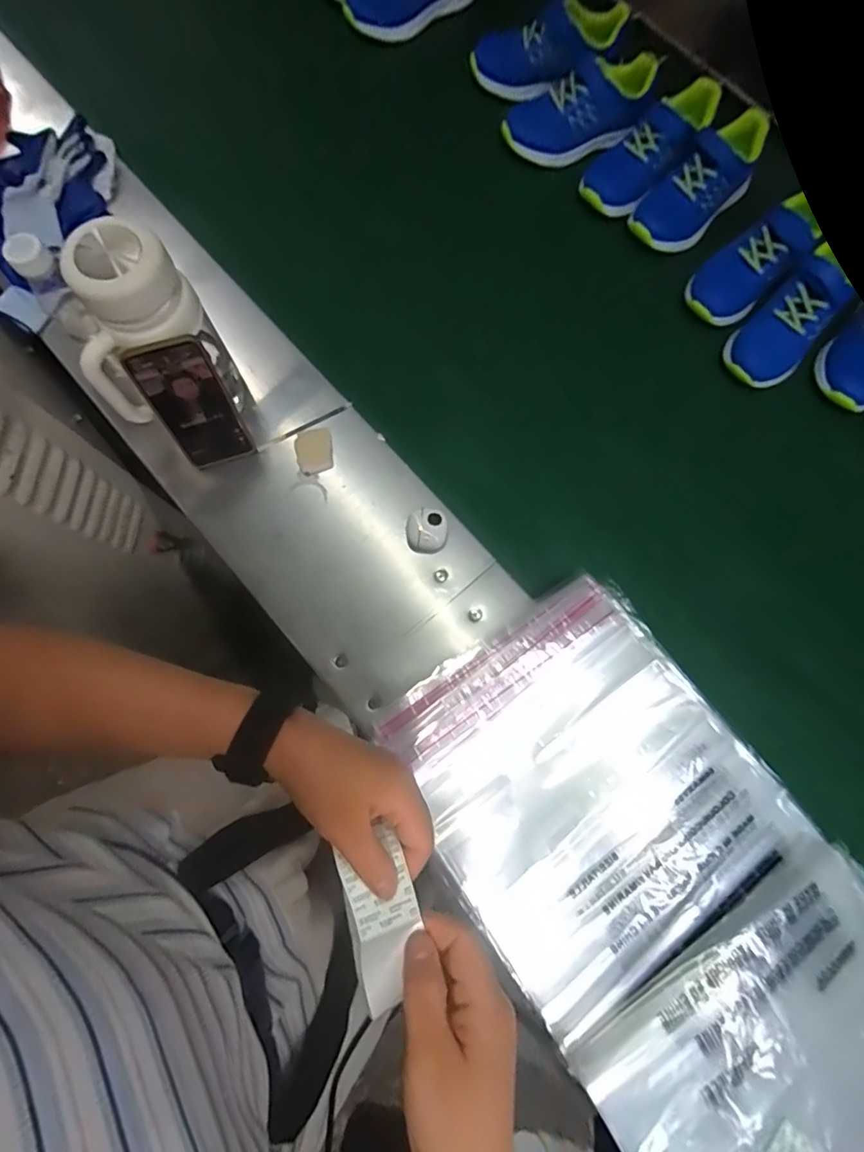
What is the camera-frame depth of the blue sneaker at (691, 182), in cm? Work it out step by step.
Opposite edges: (767, 115), (646, 245)
Real span across the view: about 24.8 cm
Span in pixels = sqrt((767 - 646)^2 + (245 - 115)^2) = 178 px
Focal length: about 520 px
Distance from the camera = focal length * real span / span in pixels = 520 * 24.8 / 178 = 72.4 cm
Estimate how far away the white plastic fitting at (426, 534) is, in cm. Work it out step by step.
Opposite edges: (426, 508), (426, 554)
Real span across the view: about 5.4 cm
Span in pixels = 554 - 508 = 46 px
Distance from the camera = focal length * real span / span in pixels = 520 * 5.4 / 46 = 61.0 cm
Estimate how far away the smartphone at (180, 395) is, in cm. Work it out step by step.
Opposite edges: (155, 344), (219, 462)
Real span across the view: about 14.9 cm
Span in pixels = sqrt((219 - 155)^2 + (462 - 344)^2) = 134 px
Distance from the camera = focal length * real span / span in pixels = 520 * 14.9 / 134 = 57.8 cm
